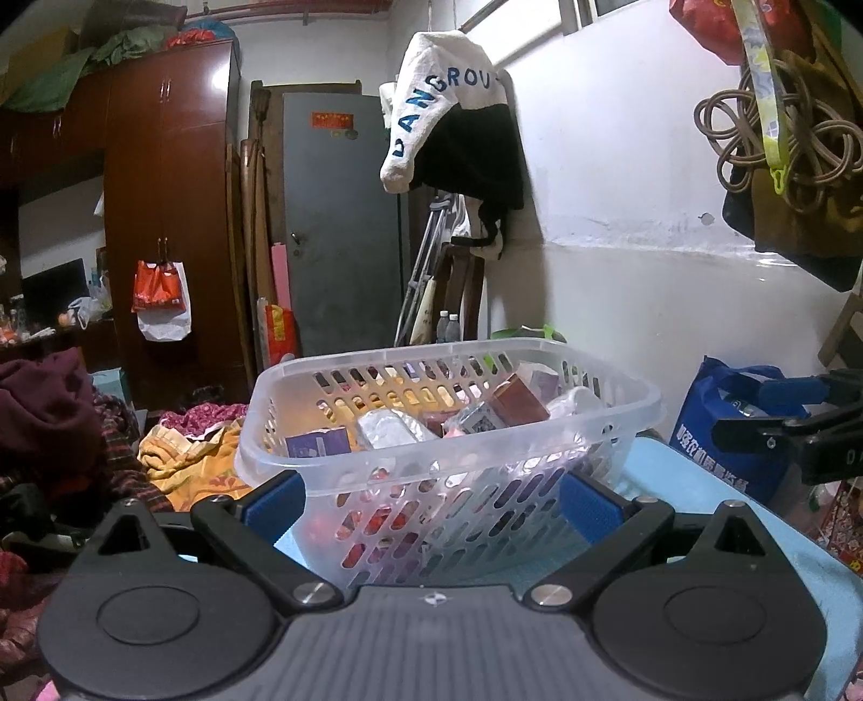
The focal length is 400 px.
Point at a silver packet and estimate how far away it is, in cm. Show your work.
Location: (386, 429)
Edge pixels: (358, 431), (420, 422)
Apparent span = sqrt((420 - 358)^2 + (431 - 422)^2) = 63 px
True span: about 4.7 cm
Depth = focal length * true span / apparent span = 400 * 4.7 / 63 = 29.8 cm
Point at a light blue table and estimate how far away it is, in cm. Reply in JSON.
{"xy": [696, 480], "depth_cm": 35.4}
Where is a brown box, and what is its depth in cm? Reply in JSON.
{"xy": [519, 400], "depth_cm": 27.5}
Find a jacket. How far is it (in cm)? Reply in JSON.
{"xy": [453, 124], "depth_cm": 102.7}
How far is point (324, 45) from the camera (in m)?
2.008
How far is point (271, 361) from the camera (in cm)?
227.6
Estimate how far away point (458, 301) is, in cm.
165.4
